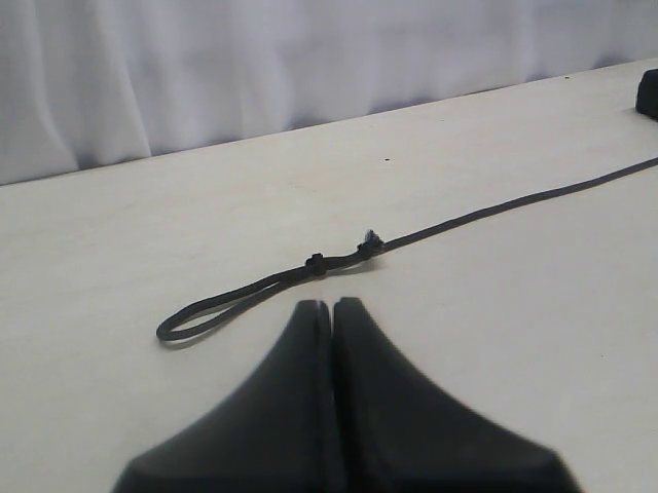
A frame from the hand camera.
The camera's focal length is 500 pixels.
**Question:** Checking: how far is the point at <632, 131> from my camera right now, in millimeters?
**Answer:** Looks like 669 mm.

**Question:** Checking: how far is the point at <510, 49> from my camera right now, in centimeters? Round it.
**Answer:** Depth: 82 cm.

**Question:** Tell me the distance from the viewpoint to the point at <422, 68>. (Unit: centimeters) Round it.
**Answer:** Maybe 78 cm.

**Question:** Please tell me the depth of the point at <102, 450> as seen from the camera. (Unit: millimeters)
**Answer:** About 306 mm from the camera.

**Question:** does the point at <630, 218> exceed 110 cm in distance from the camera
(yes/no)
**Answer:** no

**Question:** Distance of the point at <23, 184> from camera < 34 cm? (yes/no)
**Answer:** no

